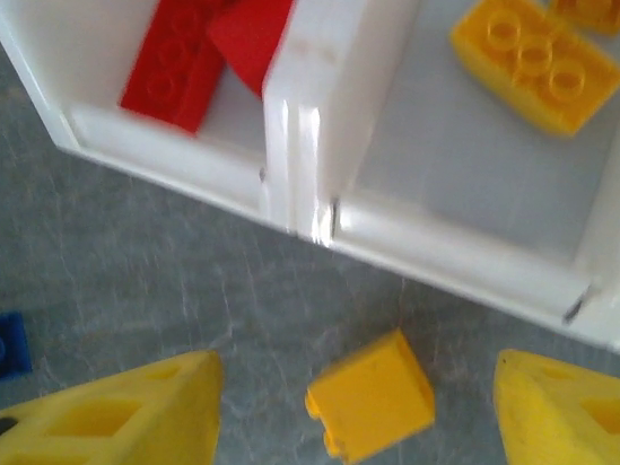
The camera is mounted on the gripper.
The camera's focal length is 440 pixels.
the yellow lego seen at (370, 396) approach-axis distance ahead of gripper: 2 inches
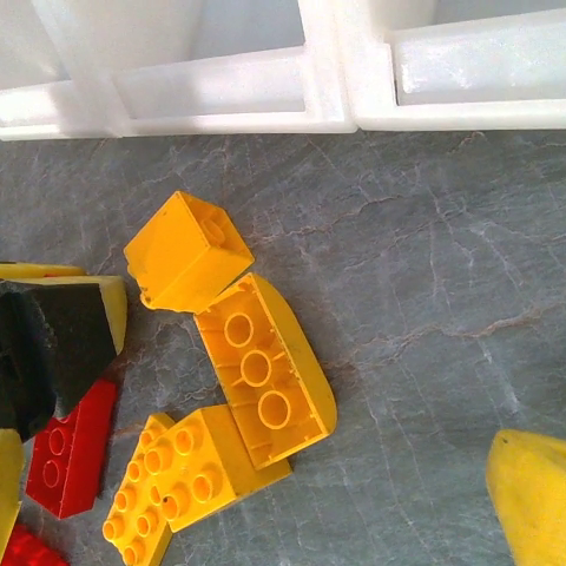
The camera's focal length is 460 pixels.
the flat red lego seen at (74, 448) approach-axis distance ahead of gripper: 4 inches
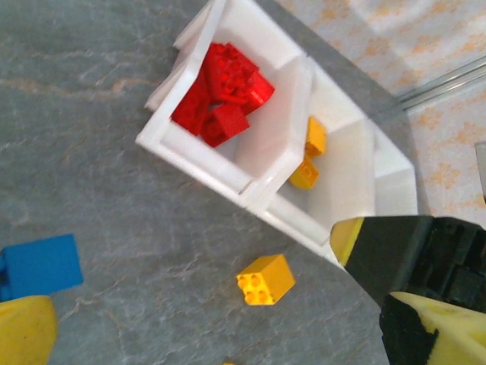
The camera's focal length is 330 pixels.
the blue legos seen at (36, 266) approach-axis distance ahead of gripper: 3 inches
